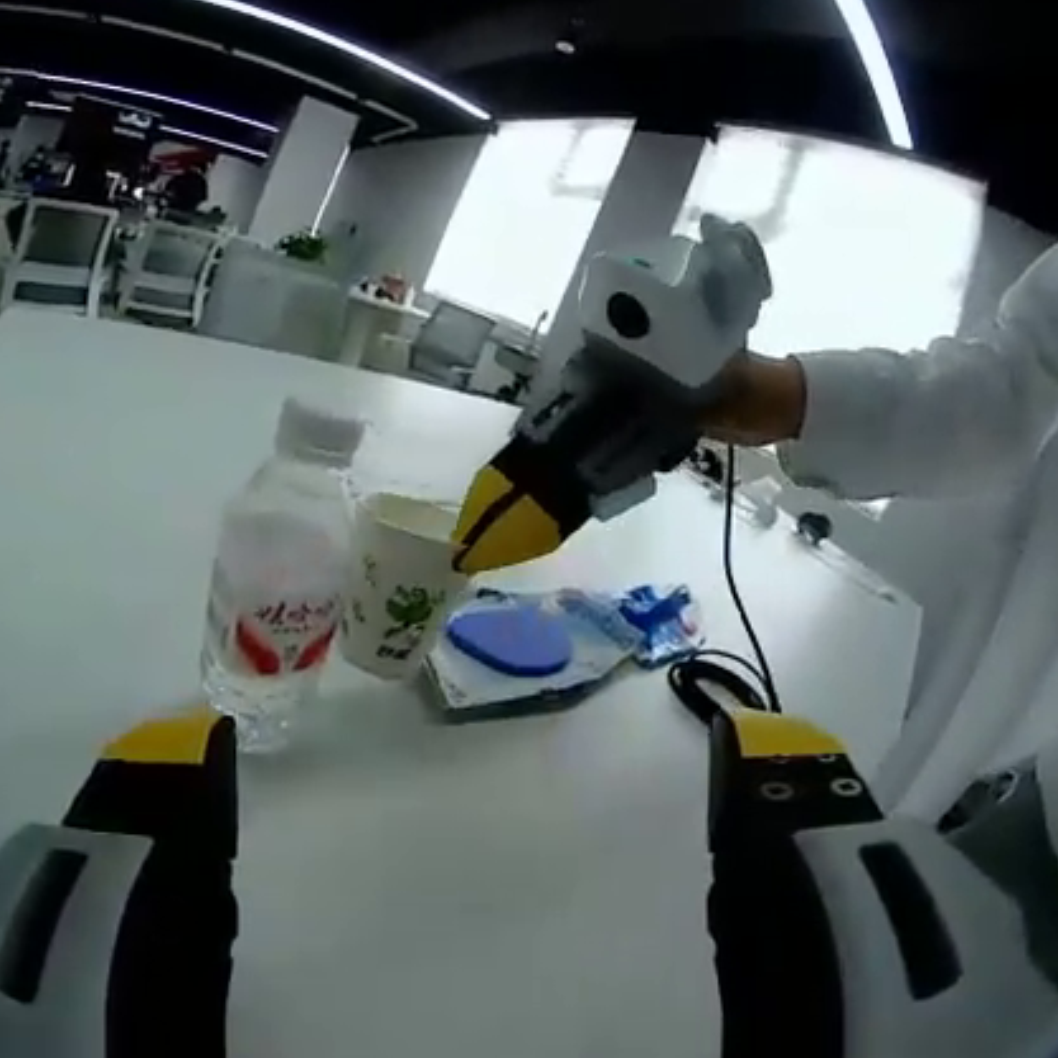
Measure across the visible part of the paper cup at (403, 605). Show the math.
Physical span ≈ 9.7 cm
Edges: (393, 677), (418, 499)
Apparent span = √((418 - 393)² + (677 - 499)²) = 180 px
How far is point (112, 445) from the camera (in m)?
0.43
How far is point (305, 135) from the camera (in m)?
4.82
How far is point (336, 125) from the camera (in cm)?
492.3
